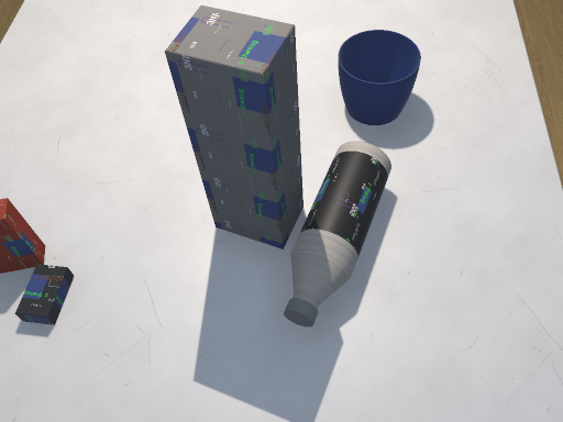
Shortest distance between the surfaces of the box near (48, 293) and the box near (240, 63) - 15.9 cm
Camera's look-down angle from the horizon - 55°
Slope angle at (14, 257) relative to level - 90°
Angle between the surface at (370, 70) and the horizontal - 78°
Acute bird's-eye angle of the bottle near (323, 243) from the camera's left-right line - 68°
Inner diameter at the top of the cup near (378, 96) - 9.2 cm
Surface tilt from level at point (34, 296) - 0°
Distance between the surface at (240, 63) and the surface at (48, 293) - 32.2 cm
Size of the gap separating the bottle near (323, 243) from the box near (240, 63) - 1.8 cm
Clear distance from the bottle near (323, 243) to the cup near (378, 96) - 7.3 cm
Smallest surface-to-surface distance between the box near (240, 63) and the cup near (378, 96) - 13.5 cm
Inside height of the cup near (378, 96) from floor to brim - 7.5 cm
